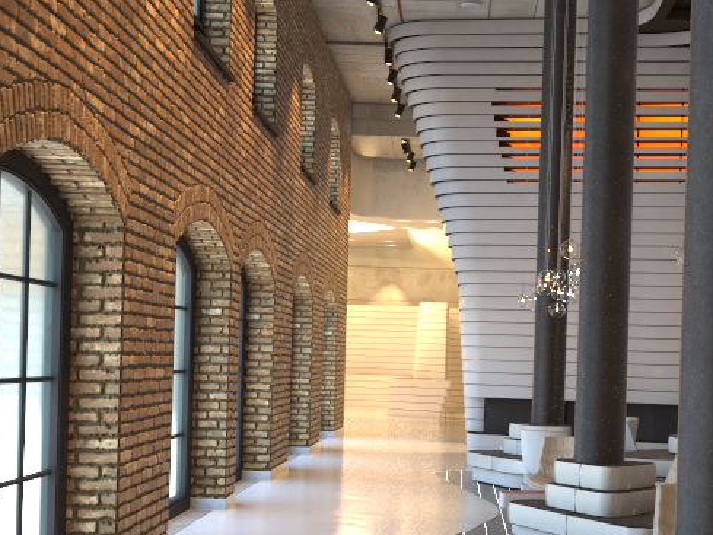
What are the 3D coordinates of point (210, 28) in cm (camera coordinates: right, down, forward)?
(-127, -210, 1172)

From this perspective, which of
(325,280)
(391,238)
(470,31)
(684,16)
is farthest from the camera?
(391,238)

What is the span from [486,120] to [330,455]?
17.1 feet

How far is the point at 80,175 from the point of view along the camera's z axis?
7.62 metres

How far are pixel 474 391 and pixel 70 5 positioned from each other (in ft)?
39.6

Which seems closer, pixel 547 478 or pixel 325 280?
pixel 547 478

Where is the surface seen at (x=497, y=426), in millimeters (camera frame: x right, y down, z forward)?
(2065, 2323, 18601)

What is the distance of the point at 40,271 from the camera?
7.74m

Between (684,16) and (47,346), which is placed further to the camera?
(684,16)

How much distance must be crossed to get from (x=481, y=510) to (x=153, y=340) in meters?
4.39

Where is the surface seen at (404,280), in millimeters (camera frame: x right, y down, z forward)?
(1461, 407, 38845)

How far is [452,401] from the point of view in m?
36.6

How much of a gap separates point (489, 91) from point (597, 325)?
363 inches

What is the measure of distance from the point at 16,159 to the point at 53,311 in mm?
1170

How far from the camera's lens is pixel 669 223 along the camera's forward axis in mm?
17316

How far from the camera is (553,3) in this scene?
44.8ft

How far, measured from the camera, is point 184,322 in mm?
11741

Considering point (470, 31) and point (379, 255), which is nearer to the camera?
point (470, 31)

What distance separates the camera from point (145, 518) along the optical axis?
8.84 m

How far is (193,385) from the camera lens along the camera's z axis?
11.9 metres

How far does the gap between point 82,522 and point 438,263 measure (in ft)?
102

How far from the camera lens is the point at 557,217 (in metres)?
14.7

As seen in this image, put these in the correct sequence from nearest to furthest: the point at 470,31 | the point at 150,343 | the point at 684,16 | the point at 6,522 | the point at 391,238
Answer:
1. the point at 6,522
2. the point at 150,343
3. the point at 684,16
4. the point at 470,31
5. the point at 391,238
